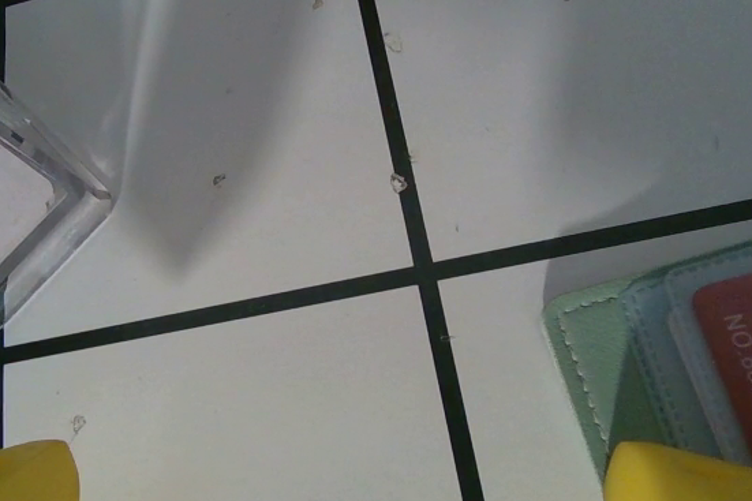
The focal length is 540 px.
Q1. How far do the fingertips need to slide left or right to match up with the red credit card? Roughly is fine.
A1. Approximately 7 centimeters to the right.

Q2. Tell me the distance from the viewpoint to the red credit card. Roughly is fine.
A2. About 10 centimeters.

